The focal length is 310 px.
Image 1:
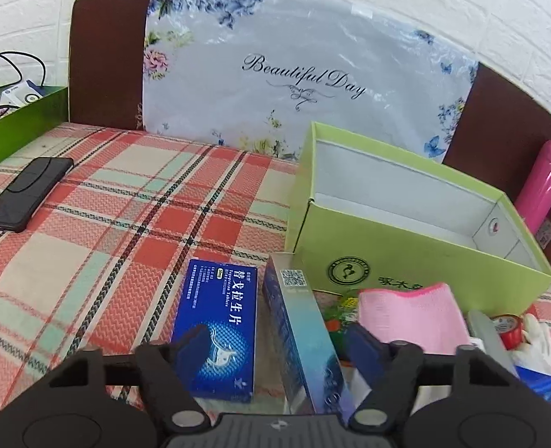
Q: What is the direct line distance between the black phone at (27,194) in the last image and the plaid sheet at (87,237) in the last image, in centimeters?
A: 12.3 centimetres
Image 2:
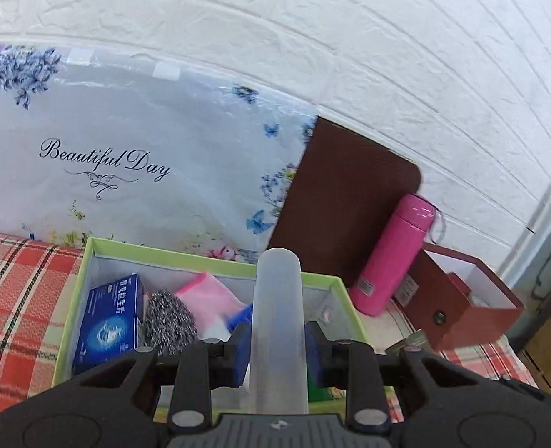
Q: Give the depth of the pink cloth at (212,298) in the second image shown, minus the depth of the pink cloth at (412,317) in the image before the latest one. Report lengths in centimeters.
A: 11.3 centimetres
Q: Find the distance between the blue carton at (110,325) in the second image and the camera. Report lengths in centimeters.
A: 21.6 centimetres
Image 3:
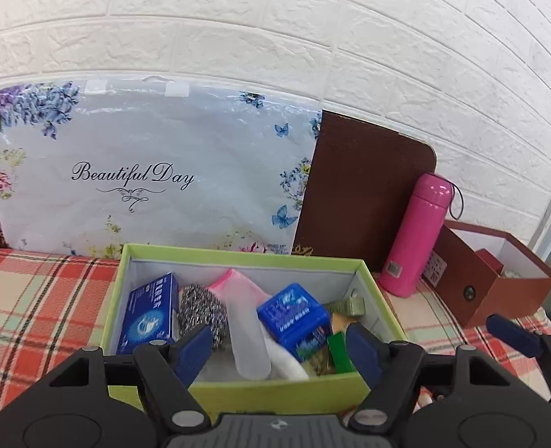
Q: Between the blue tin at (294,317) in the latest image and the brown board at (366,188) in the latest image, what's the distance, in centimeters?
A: 25.3 centimetres
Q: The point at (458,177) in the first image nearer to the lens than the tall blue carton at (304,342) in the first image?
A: No
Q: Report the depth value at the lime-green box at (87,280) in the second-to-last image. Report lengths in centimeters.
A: 23.8 centimetres
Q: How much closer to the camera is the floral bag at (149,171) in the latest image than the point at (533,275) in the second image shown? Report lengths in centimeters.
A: 38.6 centimetres
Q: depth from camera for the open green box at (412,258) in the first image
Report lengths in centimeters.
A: 22.5 centimetres
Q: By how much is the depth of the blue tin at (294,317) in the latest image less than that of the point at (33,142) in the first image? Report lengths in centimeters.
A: 10.8 centimetres
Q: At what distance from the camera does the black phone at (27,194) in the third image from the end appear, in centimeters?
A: 27.6 centimetres
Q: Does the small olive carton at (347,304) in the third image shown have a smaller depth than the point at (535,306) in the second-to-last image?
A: Yes
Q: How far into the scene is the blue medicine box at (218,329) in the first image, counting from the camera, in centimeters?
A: 19.4 centimetres
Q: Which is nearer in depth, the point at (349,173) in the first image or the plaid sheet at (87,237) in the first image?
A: The plaid sheet at (87,237) in the first image
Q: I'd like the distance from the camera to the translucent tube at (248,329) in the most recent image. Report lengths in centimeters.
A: 26.8 centimetres
